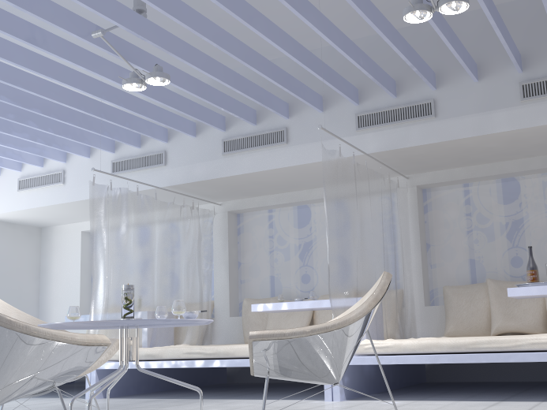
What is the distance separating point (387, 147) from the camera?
19.7 feet

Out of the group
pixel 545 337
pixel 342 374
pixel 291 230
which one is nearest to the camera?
pixel 342 374

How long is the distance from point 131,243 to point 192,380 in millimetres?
1565

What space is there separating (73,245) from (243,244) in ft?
7.92

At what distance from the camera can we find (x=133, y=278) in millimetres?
6502

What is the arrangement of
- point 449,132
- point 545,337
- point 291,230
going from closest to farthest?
point 545,337
point 449,132
point 291,230

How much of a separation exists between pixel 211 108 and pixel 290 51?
205cm

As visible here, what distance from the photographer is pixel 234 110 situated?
20.8ft

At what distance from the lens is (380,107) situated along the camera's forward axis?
20.0 feet

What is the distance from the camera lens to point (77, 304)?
8.78 m

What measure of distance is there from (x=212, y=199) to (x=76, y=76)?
2518 mm

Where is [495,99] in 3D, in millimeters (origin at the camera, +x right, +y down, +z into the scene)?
(1785, -848, 5600)

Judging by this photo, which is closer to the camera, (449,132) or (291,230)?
(449,132)

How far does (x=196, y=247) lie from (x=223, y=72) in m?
2.38

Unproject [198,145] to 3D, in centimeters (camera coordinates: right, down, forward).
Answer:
(-74, -59, 698)

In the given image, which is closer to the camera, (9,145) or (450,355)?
(450,355)

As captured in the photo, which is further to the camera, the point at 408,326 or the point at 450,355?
the point at 408,326

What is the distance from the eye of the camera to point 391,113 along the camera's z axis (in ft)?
20.2

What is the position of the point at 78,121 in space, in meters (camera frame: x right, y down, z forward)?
(-1.82, -0.78, 6.59)

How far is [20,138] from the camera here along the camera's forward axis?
22.6 ft

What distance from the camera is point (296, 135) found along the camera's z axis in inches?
254

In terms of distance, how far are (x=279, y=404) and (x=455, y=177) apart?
3.07 meters

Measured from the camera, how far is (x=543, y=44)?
5483mm
